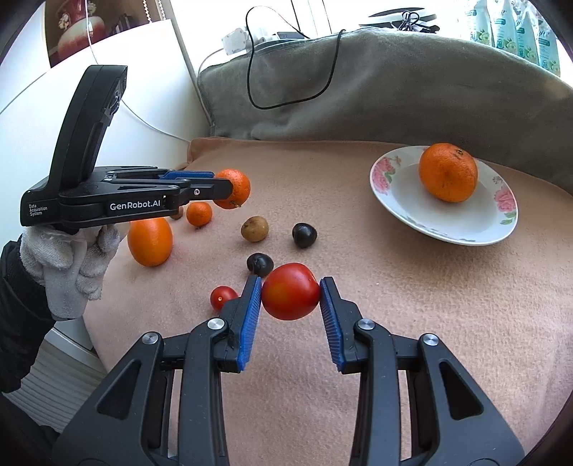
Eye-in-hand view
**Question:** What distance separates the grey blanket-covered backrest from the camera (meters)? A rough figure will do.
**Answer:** 0.22

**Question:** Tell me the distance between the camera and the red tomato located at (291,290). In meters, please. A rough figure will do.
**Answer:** 0.11

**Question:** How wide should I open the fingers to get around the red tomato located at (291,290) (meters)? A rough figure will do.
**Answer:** 0.03

